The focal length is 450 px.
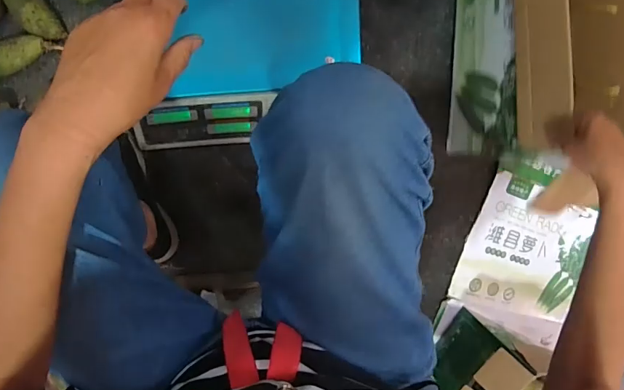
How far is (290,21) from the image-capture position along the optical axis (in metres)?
0.588

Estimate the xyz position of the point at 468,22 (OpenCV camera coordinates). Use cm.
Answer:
(24.2, -27.4, 63.7)

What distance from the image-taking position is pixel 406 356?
40.9 cm

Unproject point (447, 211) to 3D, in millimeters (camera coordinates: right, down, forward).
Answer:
(239, 28, 770)

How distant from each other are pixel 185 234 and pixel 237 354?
390mm

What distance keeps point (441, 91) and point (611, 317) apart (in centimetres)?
49.0

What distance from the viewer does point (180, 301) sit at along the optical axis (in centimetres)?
41.8

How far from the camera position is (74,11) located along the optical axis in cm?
61.7

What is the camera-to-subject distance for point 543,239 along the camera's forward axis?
0.807m

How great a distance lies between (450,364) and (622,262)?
18.04 inches

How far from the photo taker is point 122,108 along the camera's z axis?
23.8 cm

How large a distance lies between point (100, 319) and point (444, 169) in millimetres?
608

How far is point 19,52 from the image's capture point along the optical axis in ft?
1.872

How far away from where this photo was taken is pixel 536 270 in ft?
2.690

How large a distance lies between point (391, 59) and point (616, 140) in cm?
40.9

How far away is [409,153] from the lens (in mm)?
320

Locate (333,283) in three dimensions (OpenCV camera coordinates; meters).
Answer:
(0.016, 0.069, 0.347)
